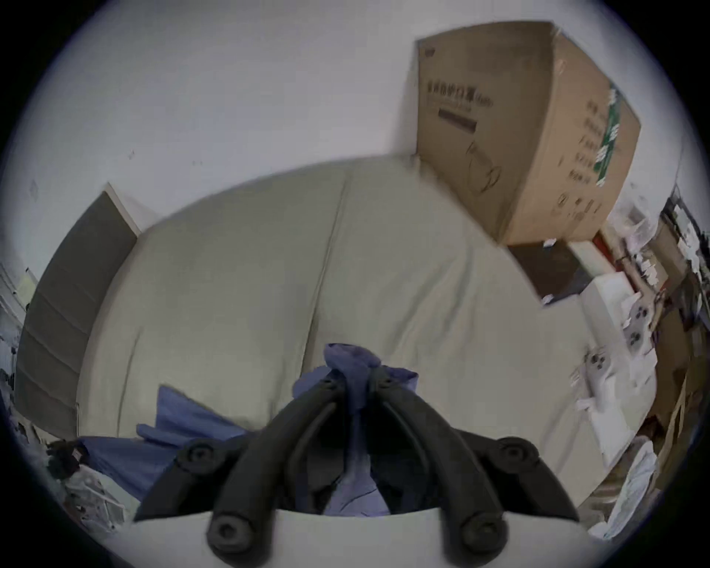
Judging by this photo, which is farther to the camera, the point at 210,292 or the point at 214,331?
the point at 210,292

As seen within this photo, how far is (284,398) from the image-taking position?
0.27 meters

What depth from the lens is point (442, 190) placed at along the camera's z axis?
1.825 feet

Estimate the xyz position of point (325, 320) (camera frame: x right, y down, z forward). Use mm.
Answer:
(-49, 60, 344)

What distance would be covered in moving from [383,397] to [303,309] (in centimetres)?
30.0

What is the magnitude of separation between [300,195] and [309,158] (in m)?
0.28

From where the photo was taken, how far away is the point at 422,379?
0.27 meters

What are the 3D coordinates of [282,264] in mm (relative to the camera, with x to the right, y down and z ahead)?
(-154, -42, 430)

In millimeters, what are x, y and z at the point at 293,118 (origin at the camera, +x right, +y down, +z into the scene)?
(-228, -620, 603)

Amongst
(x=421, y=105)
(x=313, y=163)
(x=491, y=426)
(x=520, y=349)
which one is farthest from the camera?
(x=313, y=163)

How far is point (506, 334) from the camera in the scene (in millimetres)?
292

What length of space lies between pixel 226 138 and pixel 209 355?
79.7 cm

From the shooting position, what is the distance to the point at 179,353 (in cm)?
32.1

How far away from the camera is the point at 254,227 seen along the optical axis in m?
0.53

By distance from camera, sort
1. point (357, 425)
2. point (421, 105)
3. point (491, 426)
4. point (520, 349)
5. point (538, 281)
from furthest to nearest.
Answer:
1. point (421, 105)
2. point (538, 281)
3. point (520, 349)
4. point (491, 426)
5. point (357, 425)

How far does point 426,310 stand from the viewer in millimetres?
336

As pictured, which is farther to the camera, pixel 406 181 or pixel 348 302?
pixel 406 181

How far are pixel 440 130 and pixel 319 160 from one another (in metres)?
0.49

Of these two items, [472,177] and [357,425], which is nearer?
[357,425]

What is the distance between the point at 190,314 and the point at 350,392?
465mm

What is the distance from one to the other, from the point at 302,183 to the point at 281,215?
0.608 ft

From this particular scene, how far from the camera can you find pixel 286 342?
1.069ft

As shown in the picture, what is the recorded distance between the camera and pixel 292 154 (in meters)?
0.72
